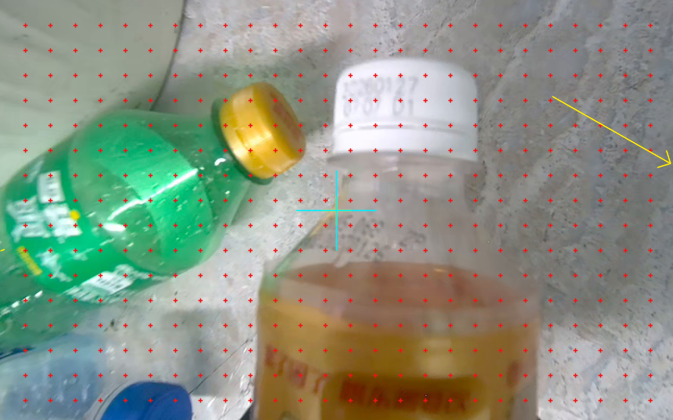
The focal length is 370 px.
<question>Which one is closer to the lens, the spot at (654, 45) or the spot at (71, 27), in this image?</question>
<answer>the spot at (654, 45)</answer>
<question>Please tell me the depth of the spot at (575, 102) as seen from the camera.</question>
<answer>0.130 meters</answer>
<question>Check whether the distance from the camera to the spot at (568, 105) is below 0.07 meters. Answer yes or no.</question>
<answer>no</answer>
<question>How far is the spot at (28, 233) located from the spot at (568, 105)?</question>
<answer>0.192 meters</answer>
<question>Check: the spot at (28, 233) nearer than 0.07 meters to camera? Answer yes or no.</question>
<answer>no</answer>
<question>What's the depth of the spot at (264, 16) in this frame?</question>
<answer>0.174 meters</answer>
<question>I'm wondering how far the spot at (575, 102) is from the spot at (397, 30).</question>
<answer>0.076 meters</answer>
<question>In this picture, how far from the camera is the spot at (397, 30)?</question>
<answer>0.153 meters</answer>
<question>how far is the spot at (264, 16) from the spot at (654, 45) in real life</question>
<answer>0.158 meters</answer>
